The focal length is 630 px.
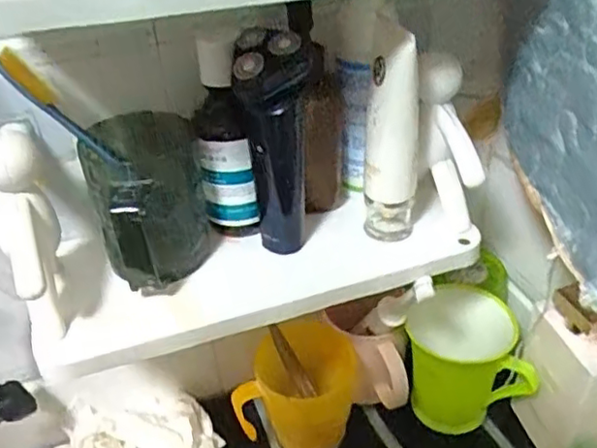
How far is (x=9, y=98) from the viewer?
1.262 feet

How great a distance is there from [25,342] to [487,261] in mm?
429

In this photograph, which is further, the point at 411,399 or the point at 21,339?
the point at 411,399

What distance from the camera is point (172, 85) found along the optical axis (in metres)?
0.552

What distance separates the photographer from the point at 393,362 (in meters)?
0.577

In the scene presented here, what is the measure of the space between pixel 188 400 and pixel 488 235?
35.5 centimetres

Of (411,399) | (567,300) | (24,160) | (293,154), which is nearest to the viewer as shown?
(24,160)

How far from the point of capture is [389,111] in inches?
16.56

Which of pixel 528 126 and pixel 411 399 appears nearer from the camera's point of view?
pixel 528 126

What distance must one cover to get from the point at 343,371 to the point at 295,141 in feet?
0.829

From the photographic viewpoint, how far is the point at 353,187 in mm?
516

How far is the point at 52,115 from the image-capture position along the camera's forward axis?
0.392m

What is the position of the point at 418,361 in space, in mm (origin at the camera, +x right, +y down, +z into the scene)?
(107, 122, 561)

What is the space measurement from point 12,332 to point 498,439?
17.78 inches

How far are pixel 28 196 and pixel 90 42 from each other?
12.4 cm

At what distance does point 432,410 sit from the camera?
592 mm

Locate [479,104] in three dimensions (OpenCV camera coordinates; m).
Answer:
(0.173, -0.114, 0.601)

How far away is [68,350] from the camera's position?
1.312 ft

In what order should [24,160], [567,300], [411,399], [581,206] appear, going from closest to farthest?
[24,160], [581,206], [567,300], [411,399]

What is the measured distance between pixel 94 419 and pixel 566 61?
0.482 meters

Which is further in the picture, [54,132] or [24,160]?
[54,132]

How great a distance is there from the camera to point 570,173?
0.412 metres

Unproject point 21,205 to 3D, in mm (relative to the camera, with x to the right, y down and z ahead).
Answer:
(-166, -11, 378)
